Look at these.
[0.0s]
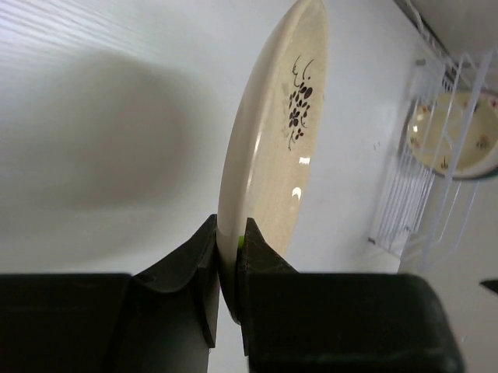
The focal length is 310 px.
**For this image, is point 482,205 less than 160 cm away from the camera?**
Yes

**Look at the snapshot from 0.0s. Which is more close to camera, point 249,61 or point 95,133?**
Point 95,133

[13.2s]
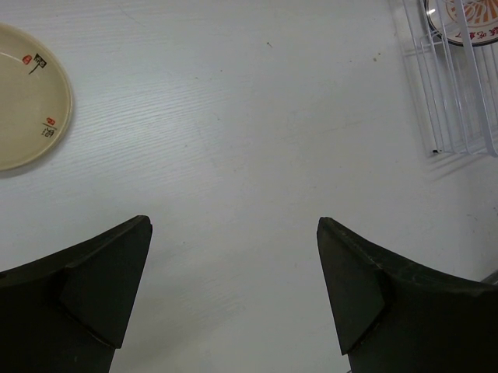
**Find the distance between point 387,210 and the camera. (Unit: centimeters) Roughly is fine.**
53 cm

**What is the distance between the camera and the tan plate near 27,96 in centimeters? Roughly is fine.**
33 cm

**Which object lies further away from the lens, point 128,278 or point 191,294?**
Point 191,294

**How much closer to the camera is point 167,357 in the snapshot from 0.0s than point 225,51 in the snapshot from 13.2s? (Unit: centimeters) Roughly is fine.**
36 cm

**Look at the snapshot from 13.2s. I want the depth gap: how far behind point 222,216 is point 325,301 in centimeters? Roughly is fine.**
6 cm

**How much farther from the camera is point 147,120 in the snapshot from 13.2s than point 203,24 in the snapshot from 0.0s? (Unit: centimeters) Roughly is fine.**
12 cm

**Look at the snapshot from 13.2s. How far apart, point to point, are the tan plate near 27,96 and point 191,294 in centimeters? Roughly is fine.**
30 cm

